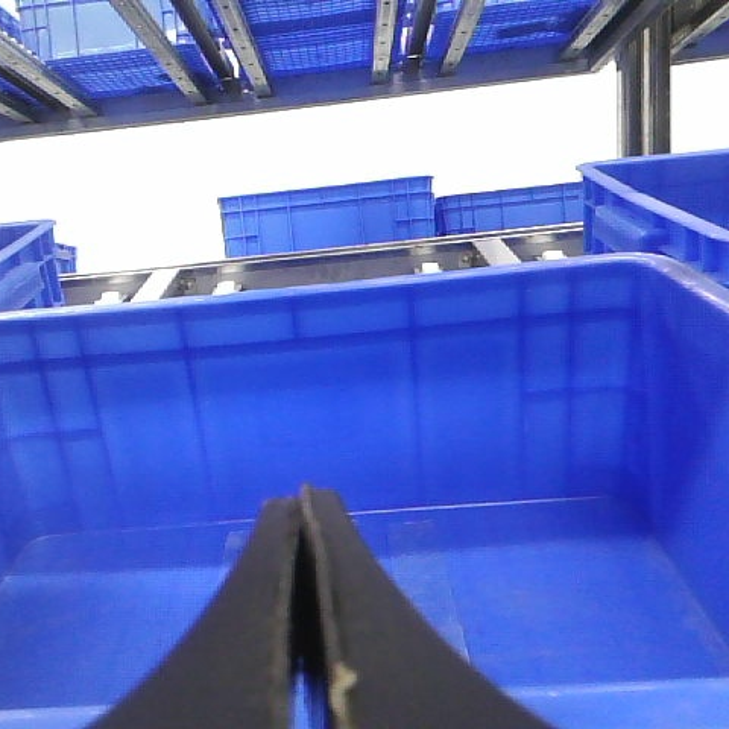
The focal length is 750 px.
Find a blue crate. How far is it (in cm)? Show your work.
Position in the image: (380, 211)
Edges: (223, 228), (432, 205)
Apparent span = √((432 − 223)² + (228 − 205)²) = 210 px
Actual span ≈ 41.3 cm
Depth = focal length × actual span / apparent span = 750 × 41.3 / 210 = 147.5 cm
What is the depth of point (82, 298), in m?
1.134
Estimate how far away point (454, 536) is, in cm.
46.5
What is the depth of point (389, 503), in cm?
49.3
